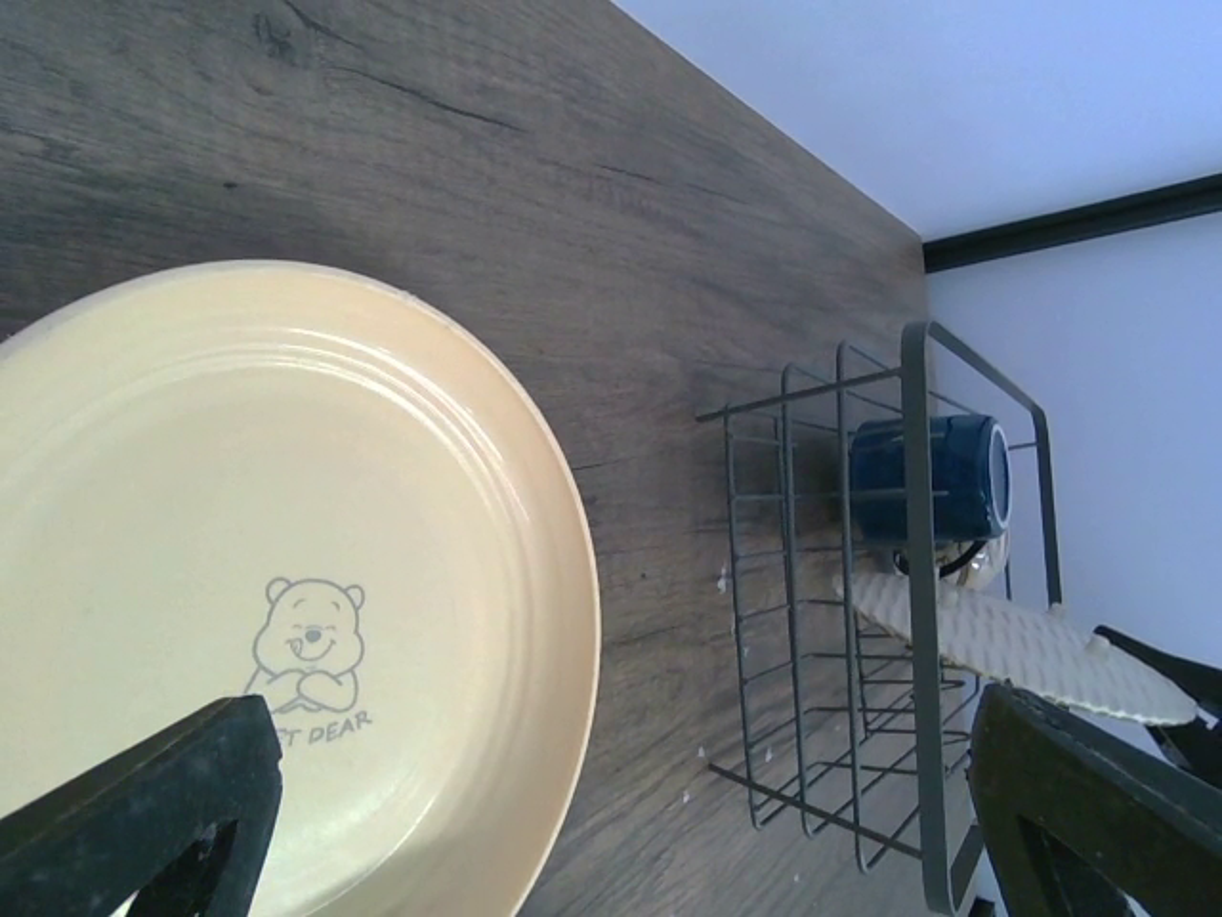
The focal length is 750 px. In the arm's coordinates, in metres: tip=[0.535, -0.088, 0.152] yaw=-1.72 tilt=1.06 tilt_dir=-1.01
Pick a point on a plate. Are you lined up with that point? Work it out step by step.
Plate: pixel (281, 488)
Where the gripper would land if lowered straight down: (166, 674)
Gap right in the picture ≈ 0.023 m
Gap up in the picture ≈ 0.047 m
Picture right, in the arm's axes = (cos(yaw), sin(yaw)) = (cos(-1.72), sin(-1.72)) = (-0.149, -0.989)
Picture up, in the arm's axes = (-sin(yaw), cos(yaw)) = (0.989, -0.149)
Move = gap right · picture right + gap up · picture up = 0.023 · (-0.149, -0.989) + 0.047 · (0.989, -0.149) = (0.043, -0.030) m
Goal = tip + move = (0.535, -0.088) + (0.043, -0.030) = (0.578, -0.118) m
Distance to move = √(0.043² + (-0.030)²) = 0.052 m
Lined up (within 0.02 m)? 0.052 ≥ 0.02, so no
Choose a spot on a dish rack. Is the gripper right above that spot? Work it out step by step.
Dish rack: pixel (821, 711)
Where the gripper would land if lowered straight down: (166, 674)
Gap right in the picture ≈ 0.407 m
Gap up in the picture ≈ -0.061 m
Picture right, in the arm's axes = (cos(yaw), sin(yaw)) = (cos(-1.72), sin(-1.72)) = (-0.149, -0.989)
Picture up, in the arm's axes = (-sin(yaw), cos(yaw)) = (0.989, -0.149)
Move = gap right · picture right + gap up · picture up = 0.407 · (-0.149, -0.989) + (-0.061) · (0.989, -0.149) = (-0.121, -0.393) m
Goal = tip + move = (0.535, -0.088) + (-0.121, -0.393) = (0.414, -0.481) m
Distance to move = √((-0.121)² + (-0.393)²) = 0.411 m
Lined up (within 0.02 m)? 0.411 ≥ 0.02, so no
